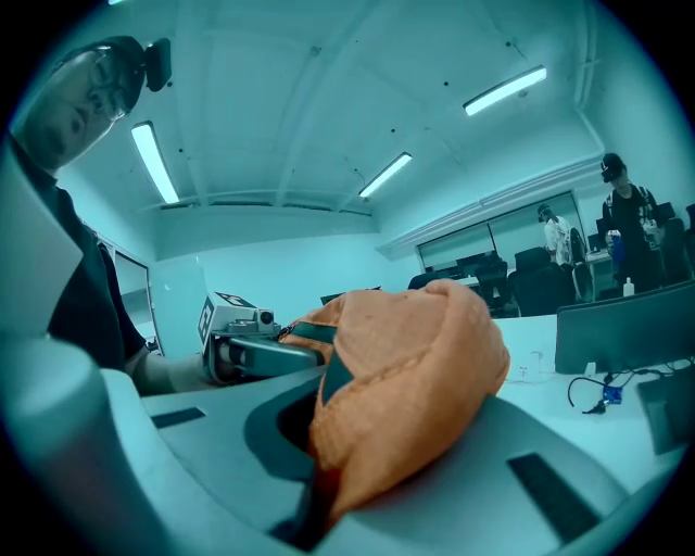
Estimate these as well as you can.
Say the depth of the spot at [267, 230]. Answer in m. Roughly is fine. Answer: About 2.88 m
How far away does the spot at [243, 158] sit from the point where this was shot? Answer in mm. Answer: About 1867 mm
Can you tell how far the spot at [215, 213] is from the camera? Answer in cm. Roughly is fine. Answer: About 244 cm
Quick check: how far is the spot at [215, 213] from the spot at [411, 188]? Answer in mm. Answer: About 4099 mm
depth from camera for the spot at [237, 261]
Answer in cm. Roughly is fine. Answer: About 248 cm
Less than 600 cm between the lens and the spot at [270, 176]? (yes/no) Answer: Yes
